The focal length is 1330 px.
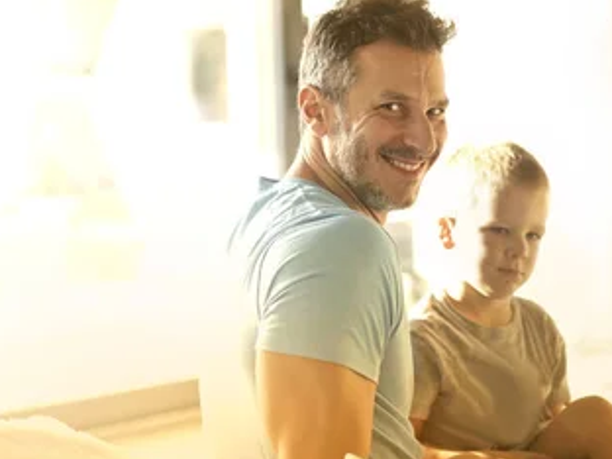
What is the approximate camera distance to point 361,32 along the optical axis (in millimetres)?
1771

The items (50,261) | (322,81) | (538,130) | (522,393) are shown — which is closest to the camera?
(322,81)

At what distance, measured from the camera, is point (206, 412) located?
1.76m

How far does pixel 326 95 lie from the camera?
71.0 inches

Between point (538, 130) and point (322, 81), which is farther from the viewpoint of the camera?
point (538, 130)

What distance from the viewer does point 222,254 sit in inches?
126

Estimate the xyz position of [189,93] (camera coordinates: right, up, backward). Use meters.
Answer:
(-0.28, 0.32, -3.17)

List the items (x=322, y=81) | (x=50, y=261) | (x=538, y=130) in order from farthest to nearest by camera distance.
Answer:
(x=538, y=130), (x=50, y=261), (x=322, y=81)

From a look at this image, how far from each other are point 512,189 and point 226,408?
0.71 metres

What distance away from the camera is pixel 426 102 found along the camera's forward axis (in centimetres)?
182

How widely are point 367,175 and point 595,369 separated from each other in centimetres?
182

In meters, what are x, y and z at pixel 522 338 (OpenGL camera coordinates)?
(0.36, -0.18, -2.20)

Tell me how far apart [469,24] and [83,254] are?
1.25 meters

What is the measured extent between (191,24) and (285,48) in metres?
0.24

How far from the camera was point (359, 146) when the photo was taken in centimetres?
175

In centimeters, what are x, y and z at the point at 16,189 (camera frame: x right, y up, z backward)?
(-62, 9, -290)

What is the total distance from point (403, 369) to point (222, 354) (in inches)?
9.4

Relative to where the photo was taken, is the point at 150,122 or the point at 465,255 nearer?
the point at 465,255

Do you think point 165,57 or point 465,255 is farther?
point 165,57

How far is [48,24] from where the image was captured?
2899 mm

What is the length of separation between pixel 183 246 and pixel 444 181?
1055 mm

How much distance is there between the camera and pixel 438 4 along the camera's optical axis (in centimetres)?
355

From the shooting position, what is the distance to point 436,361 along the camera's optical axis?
210cm
